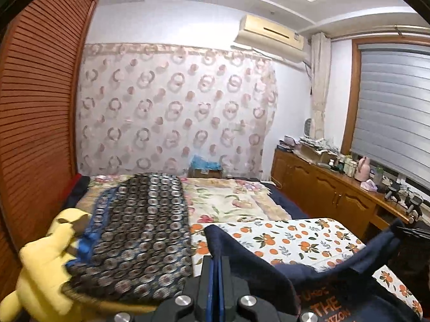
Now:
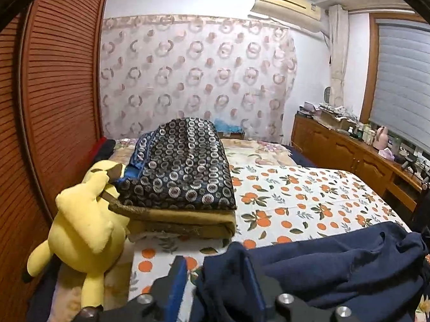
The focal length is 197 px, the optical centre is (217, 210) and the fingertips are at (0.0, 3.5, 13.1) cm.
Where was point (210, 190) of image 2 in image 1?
[164, 283]
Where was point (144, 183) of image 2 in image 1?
[92, 271]
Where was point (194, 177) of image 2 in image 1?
[149, 258]
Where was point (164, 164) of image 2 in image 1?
[120, 237]
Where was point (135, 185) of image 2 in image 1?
[81, 273]
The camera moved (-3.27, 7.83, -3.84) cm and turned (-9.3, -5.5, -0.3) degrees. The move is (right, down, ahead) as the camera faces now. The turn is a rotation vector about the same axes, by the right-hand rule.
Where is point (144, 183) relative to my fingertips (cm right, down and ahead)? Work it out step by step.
Same point in image 1: (92, 271)
Lens distortion: too large to triangulate
Depth by eye ≈ 25.8 cm
Right of the camera ≈ -10.1 cm
Down from the camera ≈ -3.9 cm
From the fingertips = (right, down, depth) - fingertips = (-10.1, -3.9, 25.8) - (0.0, 3.5, 13.1) = (-10.1, -7.4, 12.7) cm
Between the fingers? no
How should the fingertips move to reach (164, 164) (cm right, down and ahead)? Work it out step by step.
Same point in image 1: (120, 237)
Lens distortion: too large to triangulate
Depth by eye ≈ 34.7 cm
Right of the camera ≈ -9.7 cm
Down from the camera ≈ -8.5 cm
From the fingertips = (right, down, depth) - fingertips = (-9.7, -8.5, 34.7) - (0.0, 3.5, 13.1) = (-9.7, -12.0, 21.6) cm
Between the fingers? no
